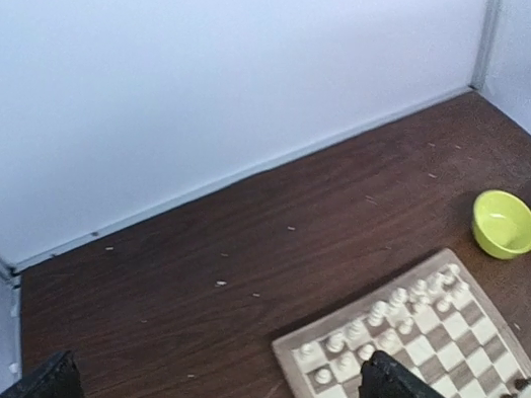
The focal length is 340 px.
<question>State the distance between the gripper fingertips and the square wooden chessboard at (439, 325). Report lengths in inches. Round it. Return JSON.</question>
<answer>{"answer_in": 15}</answer>
